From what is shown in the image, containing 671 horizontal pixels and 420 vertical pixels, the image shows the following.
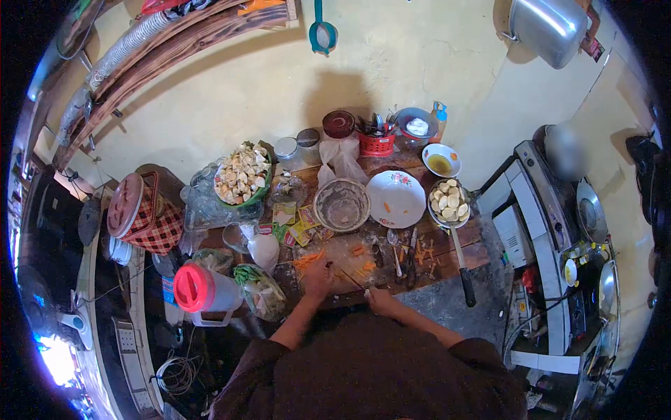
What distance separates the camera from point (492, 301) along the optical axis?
1259mm

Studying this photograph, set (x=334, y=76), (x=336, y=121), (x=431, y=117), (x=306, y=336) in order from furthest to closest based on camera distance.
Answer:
(x=431, y=117)
(x=336, y=121)
(x=334, y=76)
(x=306, y=336)

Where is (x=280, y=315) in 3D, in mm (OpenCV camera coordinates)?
(-170, 314, 537)

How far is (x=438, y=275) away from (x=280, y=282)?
0.510 m

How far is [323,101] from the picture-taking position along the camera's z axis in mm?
672

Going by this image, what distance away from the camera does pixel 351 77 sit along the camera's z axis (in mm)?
590

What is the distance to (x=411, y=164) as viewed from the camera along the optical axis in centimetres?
81.8

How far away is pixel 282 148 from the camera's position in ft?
2.554

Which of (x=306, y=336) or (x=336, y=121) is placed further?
(x=336, y=121)

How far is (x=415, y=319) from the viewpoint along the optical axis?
0.457 m

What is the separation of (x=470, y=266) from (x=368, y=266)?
15.11 inches

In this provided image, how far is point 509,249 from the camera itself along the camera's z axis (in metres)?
1.339

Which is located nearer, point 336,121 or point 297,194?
point 336,121

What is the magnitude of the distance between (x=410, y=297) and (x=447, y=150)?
0.995 metres

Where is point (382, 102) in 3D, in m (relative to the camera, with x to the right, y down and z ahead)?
(0.153, -0.365, 0.698)

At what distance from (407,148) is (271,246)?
62.1 cm

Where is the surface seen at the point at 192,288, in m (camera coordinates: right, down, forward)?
(-0.370, 0.212, 0.419)

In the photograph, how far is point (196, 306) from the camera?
1.324 feet

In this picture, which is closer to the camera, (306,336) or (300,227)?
(306,336)

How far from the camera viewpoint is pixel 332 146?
0.616 meters

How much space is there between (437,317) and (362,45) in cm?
155.3

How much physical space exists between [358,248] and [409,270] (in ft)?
0.582

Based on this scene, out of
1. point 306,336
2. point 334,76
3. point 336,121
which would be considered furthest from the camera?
point 336,121
